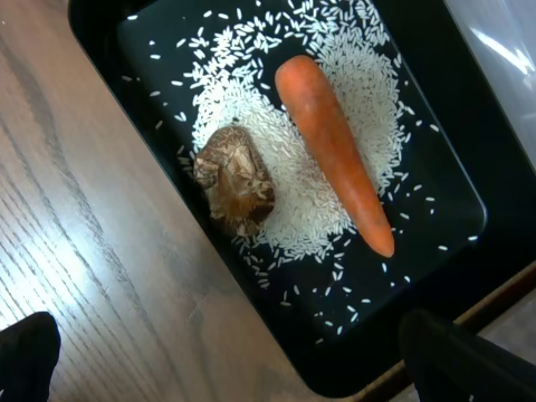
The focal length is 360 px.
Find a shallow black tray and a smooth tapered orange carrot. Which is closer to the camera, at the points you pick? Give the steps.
Shallow black tray: at (455, 275), depth ≈ 24.8 cm
Smooth tapered orange carrot: at (306, 93), depth ≈ 20.9 cm
Comparison: 20.9 < 24.8
Answer: smooth tapered orange carrot
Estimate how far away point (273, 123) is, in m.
0.231
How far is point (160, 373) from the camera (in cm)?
23.6
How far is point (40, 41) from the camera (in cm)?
21.5
